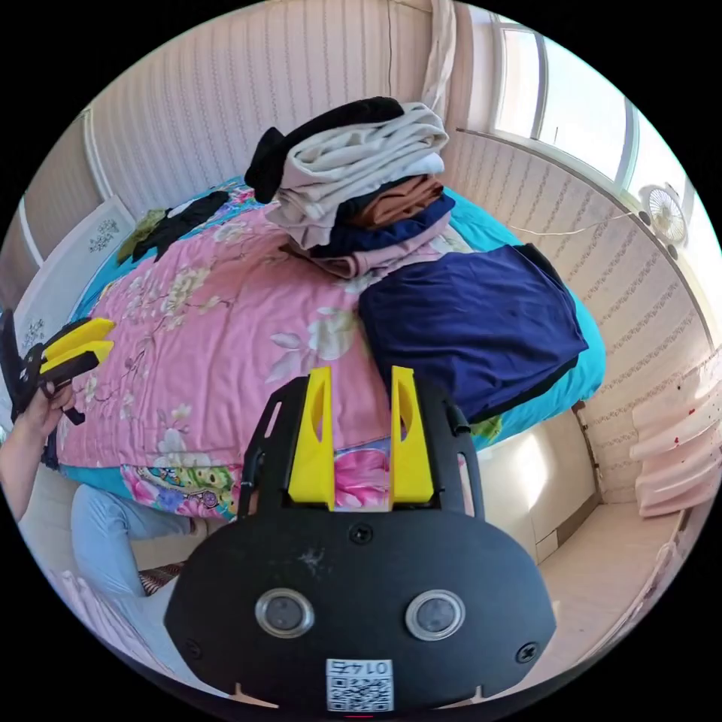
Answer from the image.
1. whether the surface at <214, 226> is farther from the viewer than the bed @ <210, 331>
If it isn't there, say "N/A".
Yes.
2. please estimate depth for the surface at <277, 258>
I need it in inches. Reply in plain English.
About 16.1 inches.
